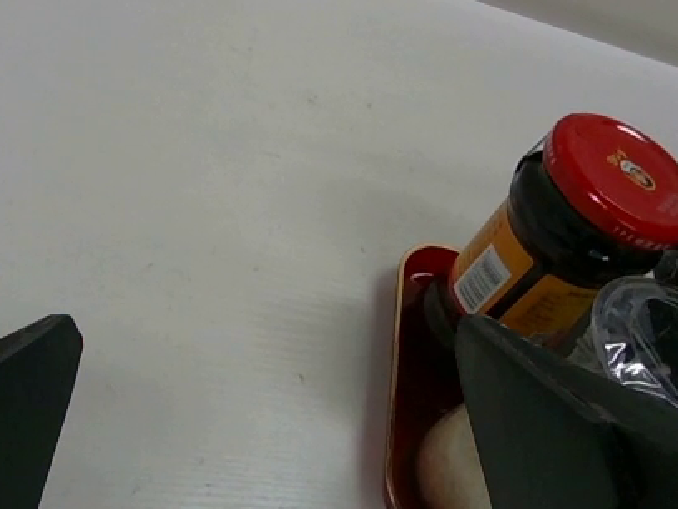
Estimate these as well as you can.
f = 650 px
**How far off is the surface at (x=10, y=70) from whoever took this picture? No need to be exact.**
approximately 360 mm

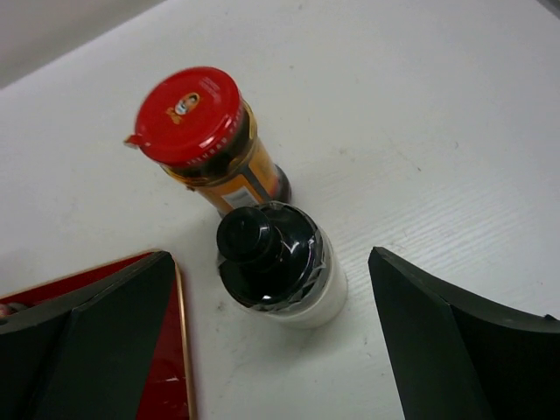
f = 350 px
**How far off is the surface at (x=310, y=115) from whoever took this picture? No need to be exact.**
approximately 335 mm

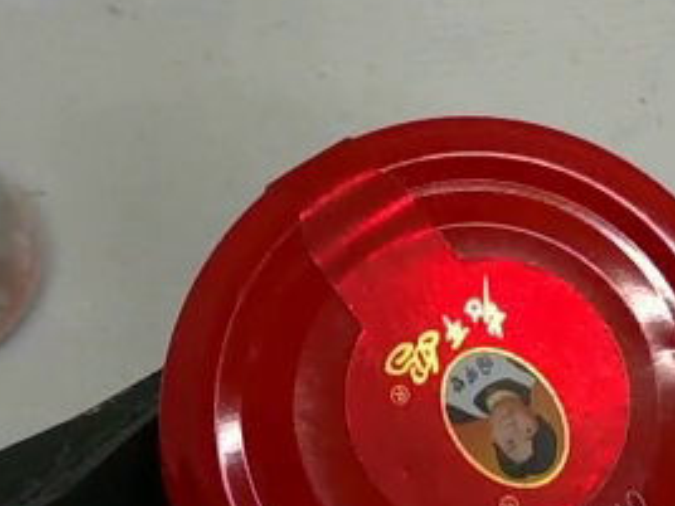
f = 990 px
**How far off is the surface at (x=590, y=104) from whoever took this picture? No need to be exact.**
approximately 309 mm

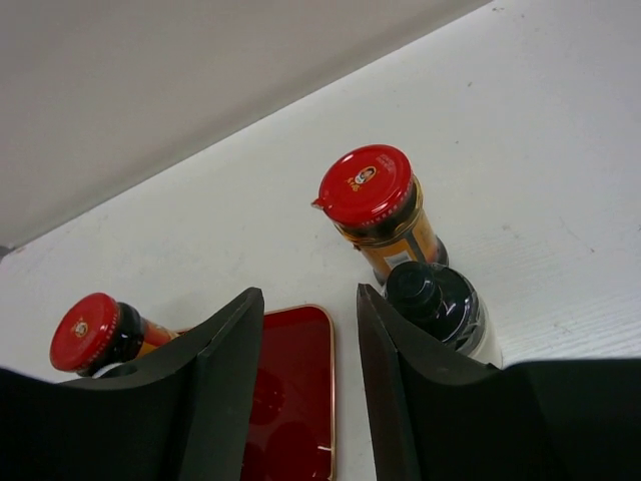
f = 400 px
**How far off is the surface at (x=279, y=249) from whoever took this picture? No need to be exact.**
approximately 455 mm

